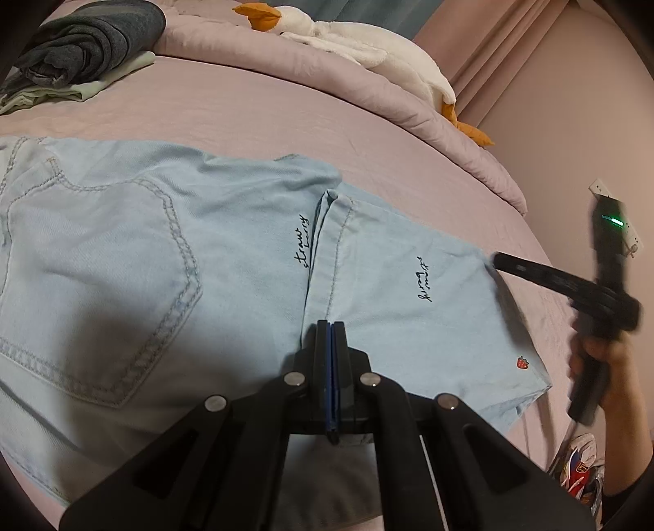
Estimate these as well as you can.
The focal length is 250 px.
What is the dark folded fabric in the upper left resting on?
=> The dark folded fabric is resting on a pale green folded fabric.
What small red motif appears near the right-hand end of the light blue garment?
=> A strawberry
Depth estimate for the surface at column 288, row 98, please. (in centimeters) Roughly is fine. Spell it out.
=> Twenty-nine centimetres.
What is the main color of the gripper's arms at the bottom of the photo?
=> The gripper's arms are mainly black.
How far away from the viewer does the pink bed sheet seen at column 245, row 106 sit? (in centimeters) Roughly is fine. Spell it out.
=> Twenty-two centimetres.
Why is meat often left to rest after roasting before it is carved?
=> Resting helps the meat retain its juices when it is carved.
